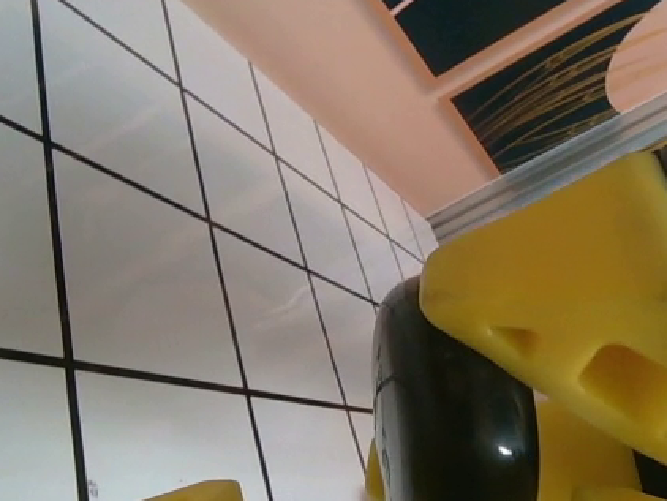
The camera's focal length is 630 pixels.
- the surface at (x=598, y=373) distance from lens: 7.9 cm
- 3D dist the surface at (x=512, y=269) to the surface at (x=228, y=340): 25.1 cm
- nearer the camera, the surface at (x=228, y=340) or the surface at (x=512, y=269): the surface at (x=512, y=269)
